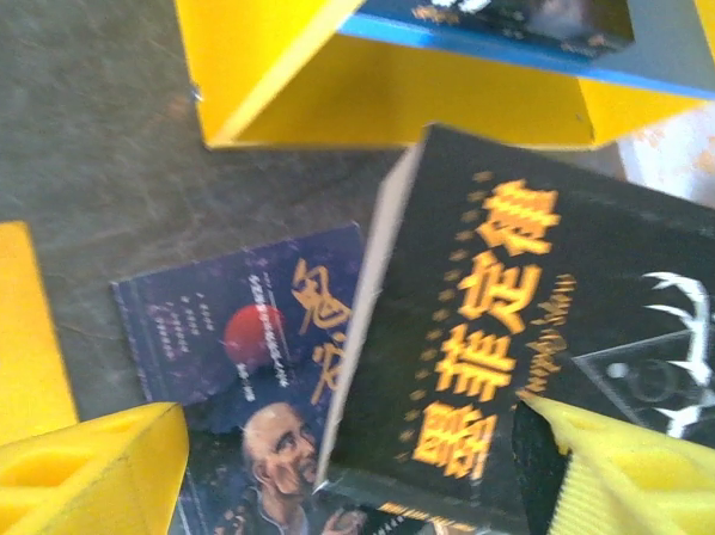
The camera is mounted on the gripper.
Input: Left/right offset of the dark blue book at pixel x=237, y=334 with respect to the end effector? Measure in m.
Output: 0.063 m left, more or less.
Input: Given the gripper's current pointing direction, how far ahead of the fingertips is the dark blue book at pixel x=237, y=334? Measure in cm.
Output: Around 14.9 cm to go.
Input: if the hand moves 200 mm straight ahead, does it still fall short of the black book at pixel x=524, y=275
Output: No.
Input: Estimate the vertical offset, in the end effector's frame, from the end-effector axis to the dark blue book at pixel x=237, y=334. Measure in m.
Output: Move 0.088 m down.
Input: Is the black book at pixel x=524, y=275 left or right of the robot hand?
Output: I'd say right.
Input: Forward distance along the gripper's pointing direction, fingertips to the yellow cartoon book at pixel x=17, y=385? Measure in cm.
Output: 8.8 cm ahead.
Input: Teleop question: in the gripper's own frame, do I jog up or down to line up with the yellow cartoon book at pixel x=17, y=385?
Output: Move down.
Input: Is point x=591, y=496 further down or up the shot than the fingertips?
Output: In the shot, point x=591, y=496 appears further down.
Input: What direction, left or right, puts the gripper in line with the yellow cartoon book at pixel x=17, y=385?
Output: Left, judging by the image.
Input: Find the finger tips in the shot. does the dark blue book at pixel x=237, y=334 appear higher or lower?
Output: The dark blue book at pixel x=237, y=334 is higher in the shot.
